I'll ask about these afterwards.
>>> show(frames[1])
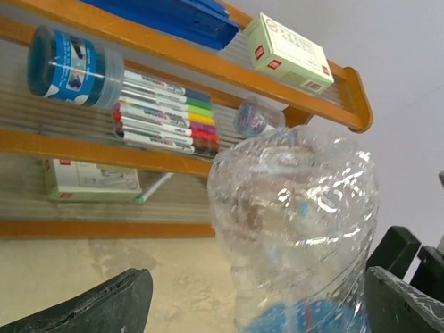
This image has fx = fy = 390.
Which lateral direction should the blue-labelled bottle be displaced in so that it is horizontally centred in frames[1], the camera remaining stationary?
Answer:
right
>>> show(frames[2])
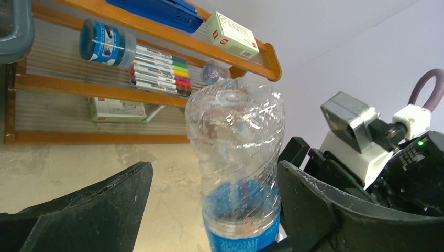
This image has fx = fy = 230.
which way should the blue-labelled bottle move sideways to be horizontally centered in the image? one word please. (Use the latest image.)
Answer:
right
